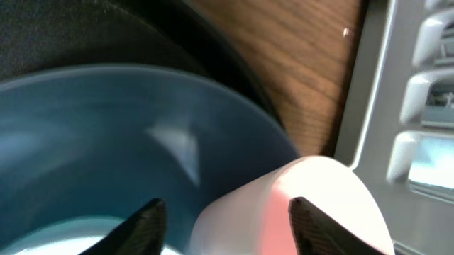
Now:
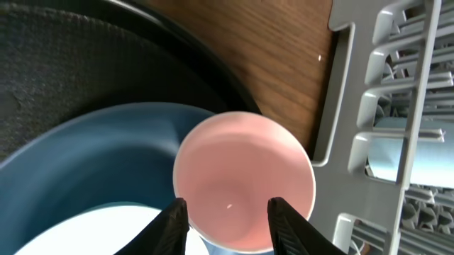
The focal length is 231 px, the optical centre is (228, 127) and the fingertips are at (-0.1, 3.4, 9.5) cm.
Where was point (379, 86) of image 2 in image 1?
[432, 69]
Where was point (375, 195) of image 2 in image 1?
[431, 217]
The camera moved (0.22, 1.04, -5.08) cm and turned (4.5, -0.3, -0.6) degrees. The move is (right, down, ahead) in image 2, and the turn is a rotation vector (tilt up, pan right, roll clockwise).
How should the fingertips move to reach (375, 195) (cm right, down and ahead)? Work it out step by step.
In image 1: (431, 217)
Lens distortion: small
Corrected for the turn = (431, 217) rotated by (-4.5, 0.3, 0.6) degrees = (439, 241)
Shift in x = 439 - 375 = 64 px
Pixels from centre = 439 - 228 = 211 px
Depth = (focal length * move right - pixels from centre * move ahead) / shift = (231 * 0.22 - 211 * (-5.08)) / 64 = (50.82 - (-1071.88)) / 64 = 1122.7 / 64 = 17.5 cm
Right of the camera ≈ 11.3 cm
Down from the camera ≈ 5.2 cm
From the fingertips = (right, down, depth) - fingertips = (11.3, 5.2, 17.5) - (-0.1, 3.4, 9.5) = (11.4, 1.8, 8.0) cm
Between the fingers? no
